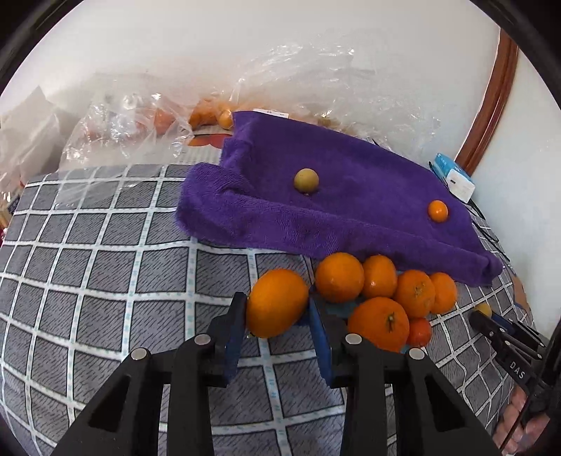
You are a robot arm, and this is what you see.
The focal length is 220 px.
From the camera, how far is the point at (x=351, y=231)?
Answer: approx. 14.7 cm
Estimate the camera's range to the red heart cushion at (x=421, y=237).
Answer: This photo doesn't show any red heart cushion.
